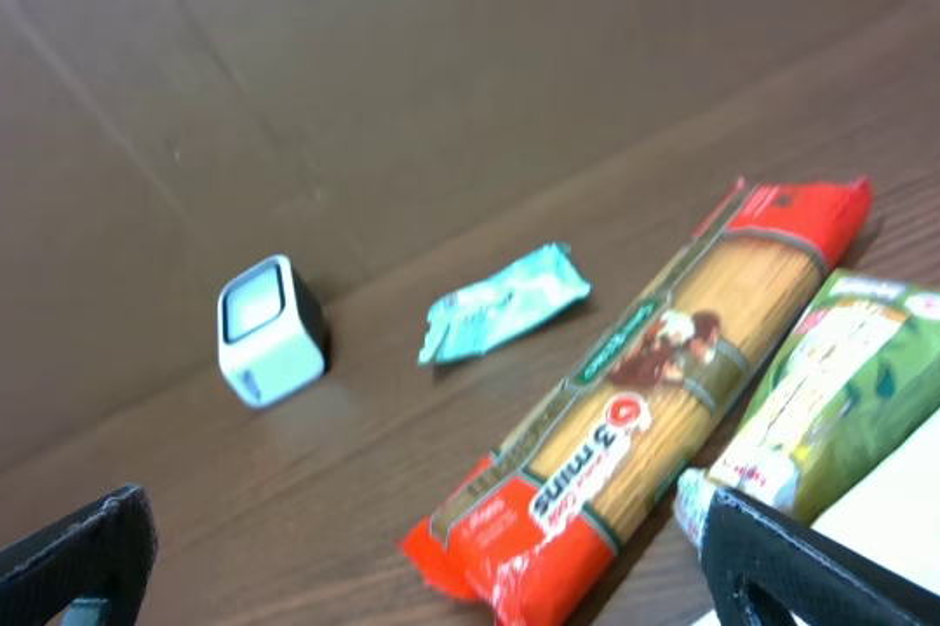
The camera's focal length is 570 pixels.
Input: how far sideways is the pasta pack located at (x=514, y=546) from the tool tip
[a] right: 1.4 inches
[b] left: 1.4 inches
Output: [a] right: 1.4 inches
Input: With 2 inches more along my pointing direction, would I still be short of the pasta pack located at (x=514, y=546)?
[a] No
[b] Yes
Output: [b] Yes
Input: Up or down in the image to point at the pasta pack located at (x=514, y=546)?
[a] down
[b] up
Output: [a] down
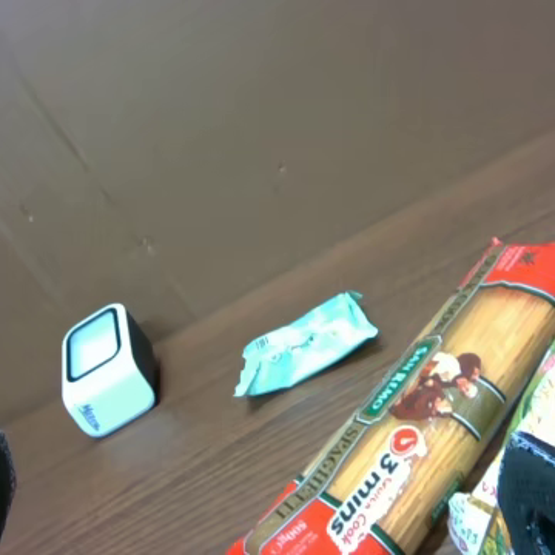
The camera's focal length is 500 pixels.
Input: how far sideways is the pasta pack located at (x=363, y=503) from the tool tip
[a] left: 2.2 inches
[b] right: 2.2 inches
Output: [b] right: 2.2 inches
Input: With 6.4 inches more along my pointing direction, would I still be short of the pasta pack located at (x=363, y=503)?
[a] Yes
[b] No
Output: [b] No
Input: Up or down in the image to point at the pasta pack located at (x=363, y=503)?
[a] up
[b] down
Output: [b] down
